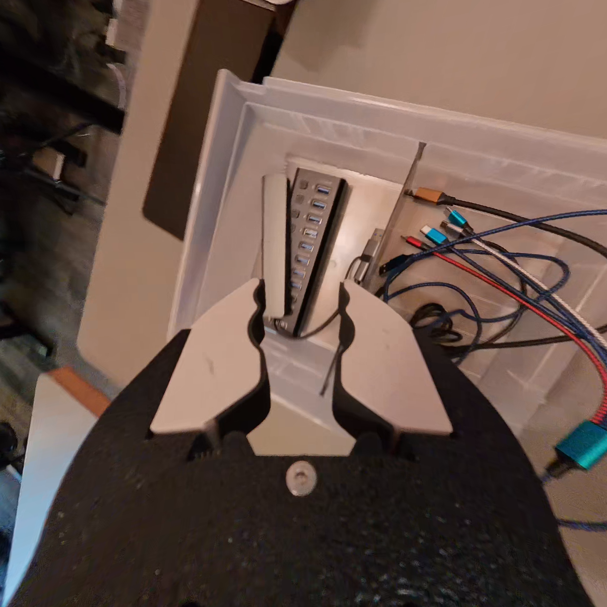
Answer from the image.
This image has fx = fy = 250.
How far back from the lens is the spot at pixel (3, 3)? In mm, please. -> 1136mm
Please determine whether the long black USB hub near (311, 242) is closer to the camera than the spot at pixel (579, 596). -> no
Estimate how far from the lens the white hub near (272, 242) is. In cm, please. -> 25.1cm
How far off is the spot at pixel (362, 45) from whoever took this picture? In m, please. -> 0.233m
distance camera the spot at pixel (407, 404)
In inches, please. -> 2.6in
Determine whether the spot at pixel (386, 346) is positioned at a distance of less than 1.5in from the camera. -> no
